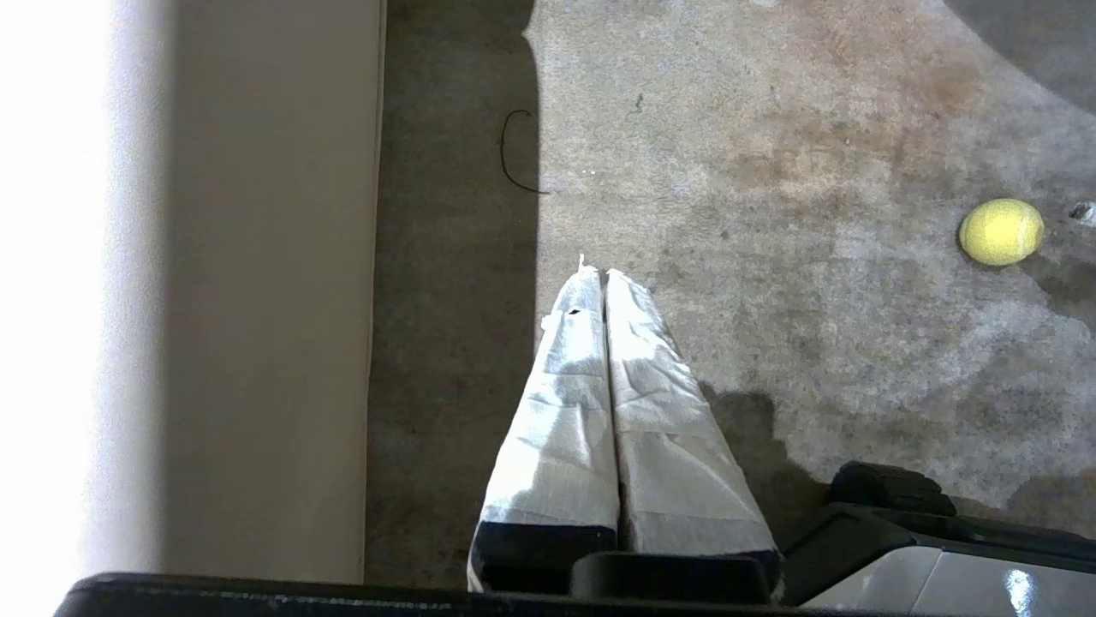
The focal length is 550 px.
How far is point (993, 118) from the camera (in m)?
0.590
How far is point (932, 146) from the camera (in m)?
0.590
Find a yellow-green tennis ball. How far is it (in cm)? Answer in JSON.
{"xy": [1003, 225], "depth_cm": 53.6}
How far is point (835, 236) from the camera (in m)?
0.591
